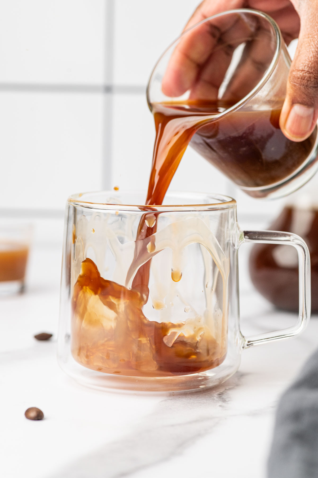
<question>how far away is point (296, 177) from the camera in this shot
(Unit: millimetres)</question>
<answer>433 mm.</answer>
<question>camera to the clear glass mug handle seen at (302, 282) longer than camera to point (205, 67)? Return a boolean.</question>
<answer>False</answer>
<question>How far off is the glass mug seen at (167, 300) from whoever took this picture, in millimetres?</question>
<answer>363 mm.</answer>
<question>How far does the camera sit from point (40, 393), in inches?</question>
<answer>14.8 in.</answer>
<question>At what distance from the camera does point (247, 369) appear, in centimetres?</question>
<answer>41.1 cm.</answer>
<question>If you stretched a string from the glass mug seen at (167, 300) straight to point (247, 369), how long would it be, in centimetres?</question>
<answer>7.4 cm.</answer>
